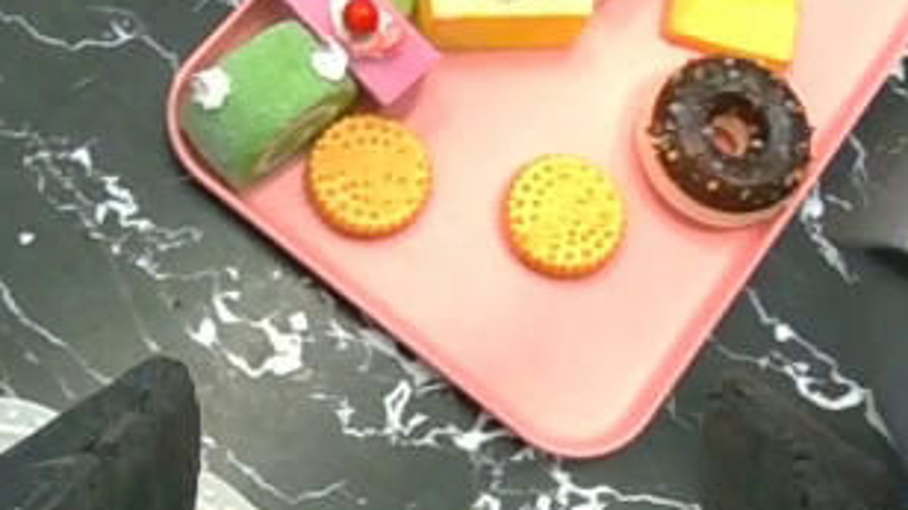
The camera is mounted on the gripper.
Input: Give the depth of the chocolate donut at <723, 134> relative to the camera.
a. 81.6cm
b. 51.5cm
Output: b
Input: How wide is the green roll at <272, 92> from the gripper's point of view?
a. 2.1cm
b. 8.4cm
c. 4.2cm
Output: c
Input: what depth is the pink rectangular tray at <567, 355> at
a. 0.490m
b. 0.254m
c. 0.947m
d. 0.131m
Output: a
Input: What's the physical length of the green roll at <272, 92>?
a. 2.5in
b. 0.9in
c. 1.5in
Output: a
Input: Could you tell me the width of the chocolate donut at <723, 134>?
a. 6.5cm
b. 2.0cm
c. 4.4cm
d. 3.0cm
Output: a
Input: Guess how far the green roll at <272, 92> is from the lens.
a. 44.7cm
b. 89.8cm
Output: a
